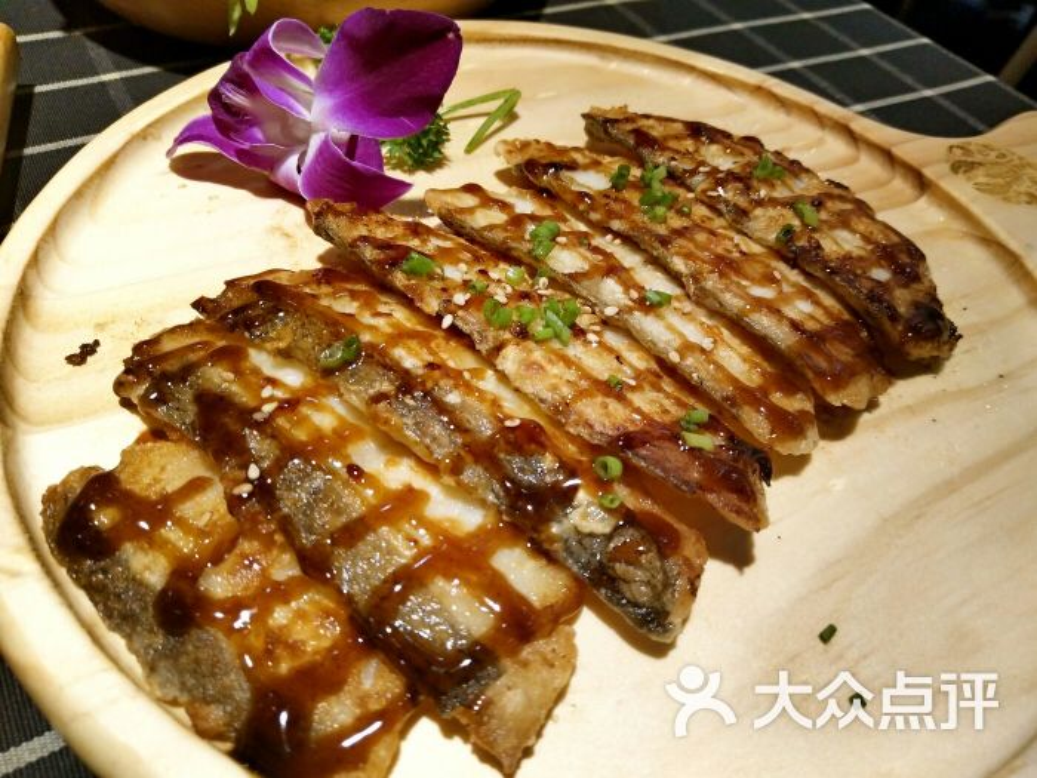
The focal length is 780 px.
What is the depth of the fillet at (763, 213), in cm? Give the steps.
Endpoints: (596, 109), (950, 356)
Physical size ≈ 11.7 cm
Size in the image = √((950 - 596)² + (356 - 109)²) = 432 px
Distance = focal length · physical size / size in the image = 780 · 11.7 / 432 = 21.1 cm
